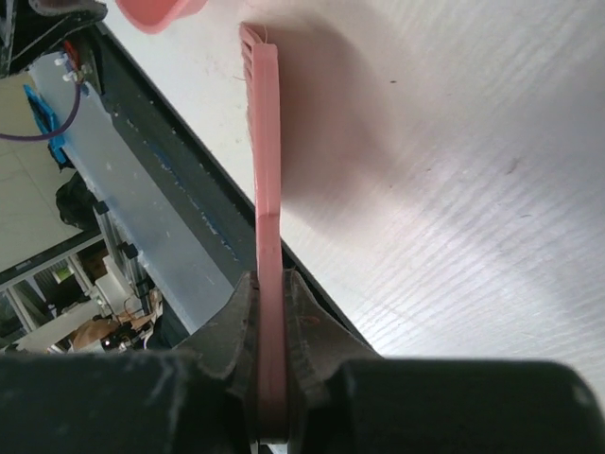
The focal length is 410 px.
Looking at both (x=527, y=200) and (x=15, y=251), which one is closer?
(x=527, y=200)

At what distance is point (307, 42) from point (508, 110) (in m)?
0.094

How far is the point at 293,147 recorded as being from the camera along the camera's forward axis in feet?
0.769

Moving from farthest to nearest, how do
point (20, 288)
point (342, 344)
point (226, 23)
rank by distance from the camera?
point (20, 288) → point (226, 23) → point (342, 344)

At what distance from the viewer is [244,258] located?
1.264ft

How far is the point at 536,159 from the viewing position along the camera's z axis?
0.450ft

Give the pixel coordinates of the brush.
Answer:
[266,170]

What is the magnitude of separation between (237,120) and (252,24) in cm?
6.9

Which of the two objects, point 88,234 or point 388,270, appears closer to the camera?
point 388,270

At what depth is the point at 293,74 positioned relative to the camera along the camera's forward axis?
0.668 feet

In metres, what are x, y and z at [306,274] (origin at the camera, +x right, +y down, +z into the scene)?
(0.002, 0.035, 0.300)

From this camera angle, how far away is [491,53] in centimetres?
13.1

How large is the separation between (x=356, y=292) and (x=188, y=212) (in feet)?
0.803

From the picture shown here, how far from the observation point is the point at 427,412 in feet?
0.103

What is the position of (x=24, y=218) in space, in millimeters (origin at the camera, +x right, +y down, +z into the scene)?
(-1875, -55, 2596)

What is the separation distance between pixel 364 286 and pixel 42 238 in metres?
2.998

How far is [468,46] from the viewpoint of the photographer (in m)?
0.135

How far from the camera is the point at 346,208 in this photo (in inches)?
8.90
